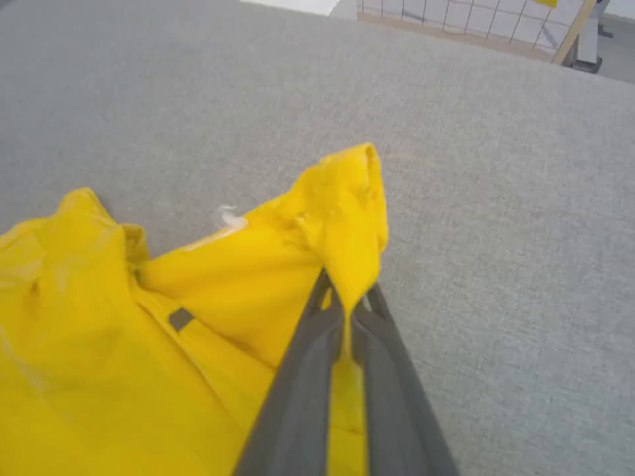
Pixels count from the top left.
The spot at pixel column 88, row 47 — depth (centimeters)?
Answer: 30.5 cm
What's the range from the camera to the spot at pixel column 440, row 246 (centimeters)?
Answer: 18.3 cm
farther from camera: the spot at pixel column 579, row 188 or the spot at pixel column 38, row 440?
Answer: the spot at pixel column 579, row 188
Give me the direct distance from the spot at pixel column 440, row 246 to the spot at pixel column 215, row 35. Report lengths in centimeters.
Answer: 27.2 cm
